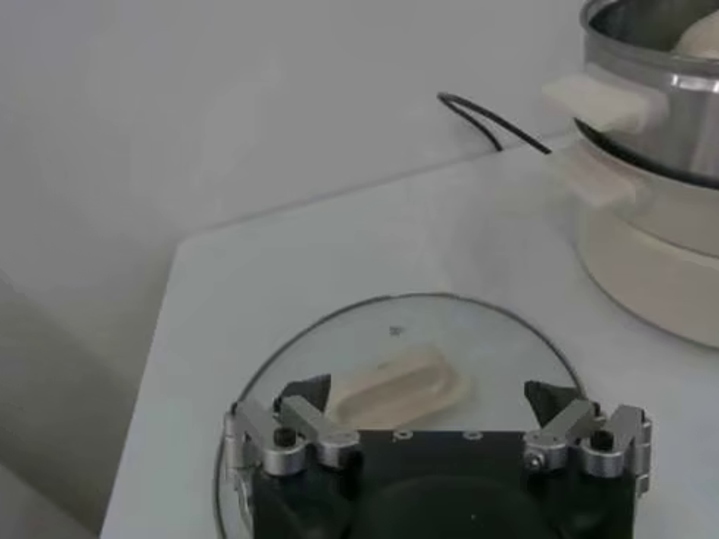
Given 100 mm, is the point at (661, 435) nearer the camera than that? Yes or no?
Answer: no
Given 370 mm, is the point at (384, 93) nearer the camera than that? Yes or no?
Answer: no
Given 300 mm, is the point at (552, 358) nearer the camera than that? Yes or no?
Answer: no
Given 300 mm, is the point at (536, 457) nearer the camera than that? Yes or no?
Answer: yes
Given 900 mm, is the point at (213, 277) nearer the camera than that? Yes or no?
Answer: yes
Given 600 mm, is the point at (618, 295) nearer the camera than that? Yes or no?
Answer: yes
